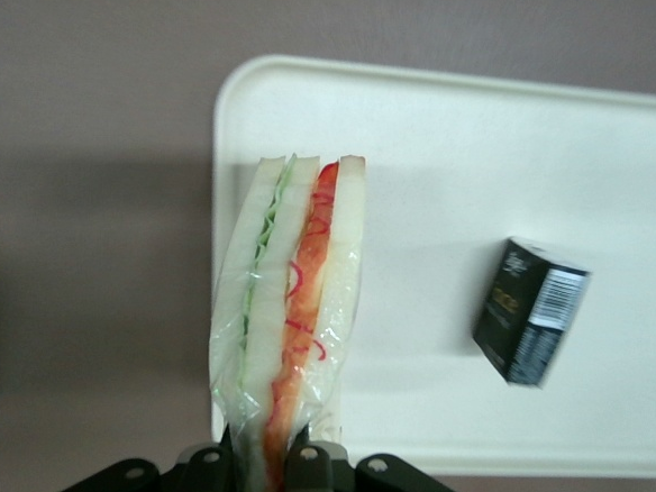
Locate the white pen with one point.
no white pen in view
what is distance between point (39, 3) and the sandwich located at (287, 328)
Roughly is fine.
23 centimeters
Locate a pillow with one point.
not found
Can you see the small black box? Yes or no?
yes
